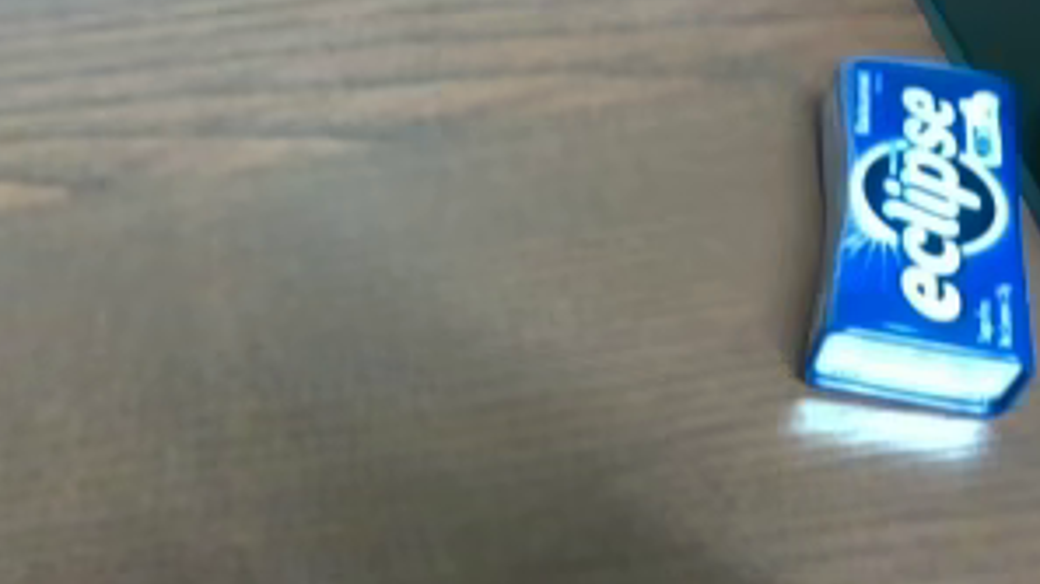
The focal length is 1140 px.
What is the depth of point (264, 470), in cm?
22.7
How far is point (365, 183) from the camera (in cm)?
27.4
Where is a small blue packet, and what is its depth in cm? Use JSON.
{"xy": [926, 305], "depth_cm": 21.2}
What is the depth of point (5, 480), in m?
0.230
